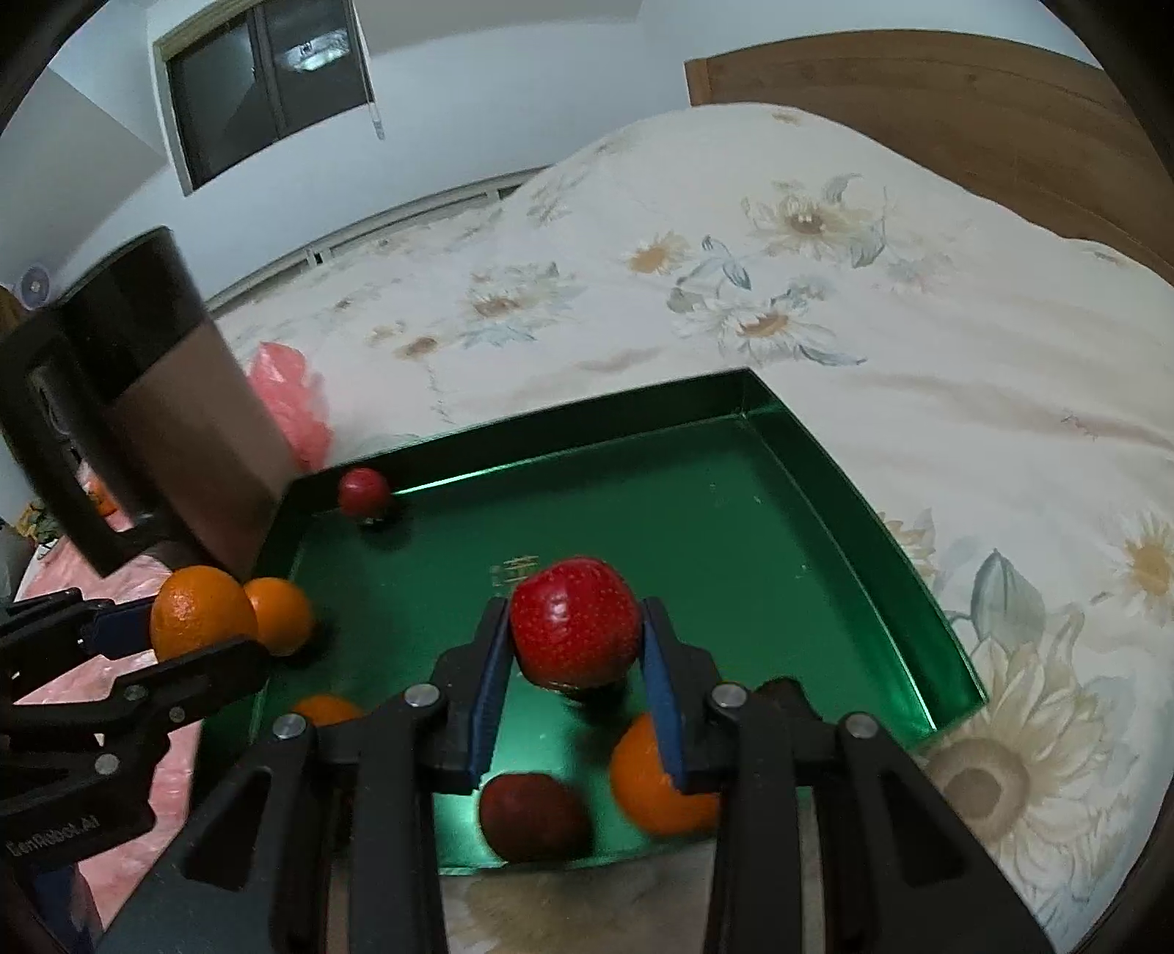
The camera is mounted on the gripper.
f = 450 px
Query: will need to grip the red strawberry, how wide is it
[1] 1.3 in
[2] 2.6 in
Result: [1] 1.3 in
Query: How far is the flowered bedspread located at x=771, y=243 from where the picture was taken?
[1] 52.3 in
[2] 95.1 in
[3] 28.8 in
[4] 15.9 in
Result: [4] 15.9 in
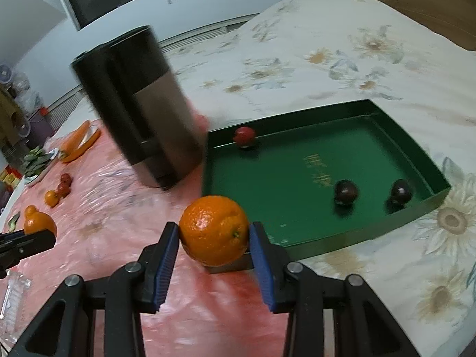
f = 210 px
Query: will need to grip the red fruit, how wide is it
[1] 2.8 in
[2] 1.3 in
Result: [2] 1.3 in
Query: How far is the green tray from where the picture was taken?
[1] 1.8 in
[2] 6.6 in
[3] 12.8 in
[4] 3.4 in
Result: [2] 6.6 in
